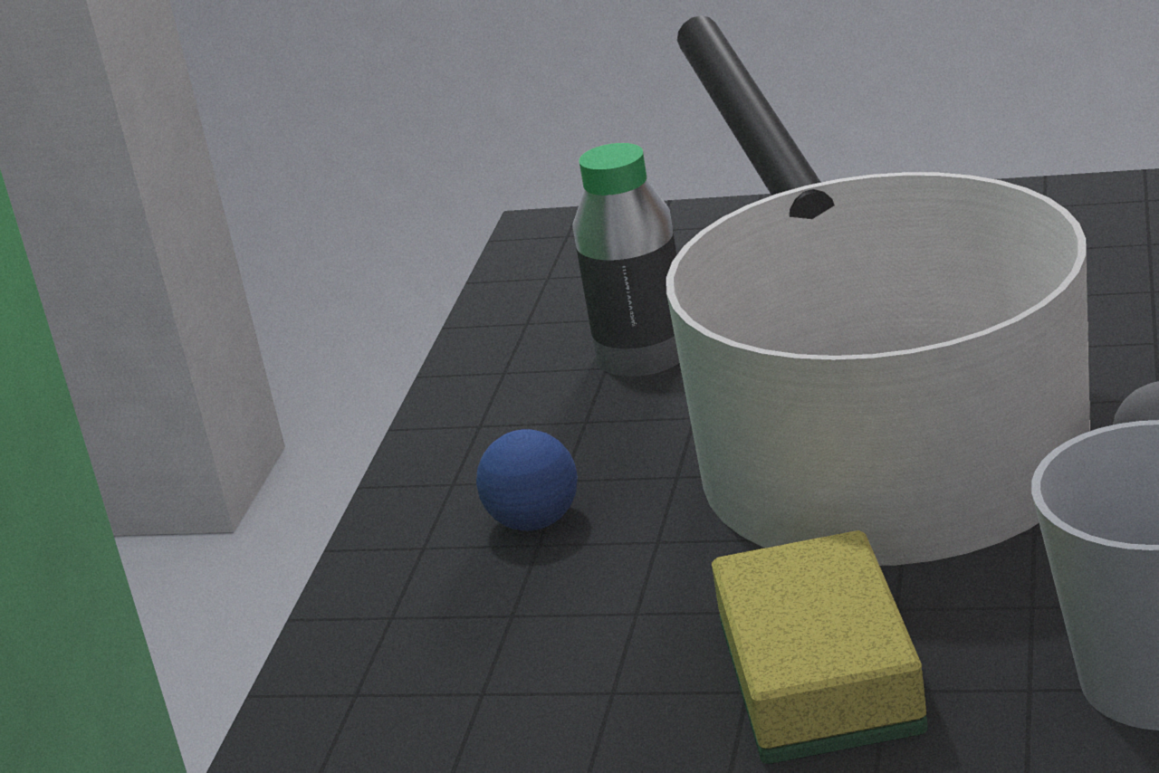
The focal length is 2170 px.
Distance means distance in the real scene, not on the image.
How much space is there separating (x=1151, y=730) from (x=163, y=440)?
181.7cm

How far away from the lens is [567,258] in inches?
45.61

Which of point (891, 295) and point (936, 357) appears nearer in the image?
point (936, 357)

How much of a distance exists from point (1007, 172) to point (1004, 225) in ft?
7.003

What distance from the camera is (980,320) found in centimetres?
96.7

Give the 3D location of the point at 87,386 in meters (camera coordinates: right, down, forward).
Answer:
(-0.549, 0.001, 2.419)

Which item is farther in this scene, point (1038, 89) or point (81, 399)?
point (1038, 89)

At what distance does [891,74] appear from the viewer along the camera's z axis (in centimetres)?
340.8

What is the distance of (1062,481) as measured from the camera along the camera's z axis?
757mm

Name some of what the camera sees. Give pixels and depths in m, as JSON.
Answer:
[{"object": "pot", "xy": [866, 289], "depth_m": 0.979}, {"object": "ball", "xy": [526, 480], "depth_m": 0.896}]

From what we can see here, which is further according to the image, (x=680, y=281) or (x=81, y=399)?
(x=81, y=399)

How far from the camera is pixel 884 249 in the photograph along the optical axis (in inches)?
38.15

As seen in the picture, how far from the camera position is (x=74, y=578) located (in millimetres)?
1363

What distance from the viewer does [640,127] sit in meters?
3.382

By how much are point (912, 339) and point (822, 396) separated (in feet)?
0.576

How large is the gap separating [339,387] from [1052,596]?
2004 millimetres

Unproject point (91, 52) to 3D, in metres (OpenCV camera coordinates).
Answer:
(-0.497, -0.341, 2.208)

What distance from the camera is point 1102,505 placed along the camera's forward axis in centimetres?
77.0
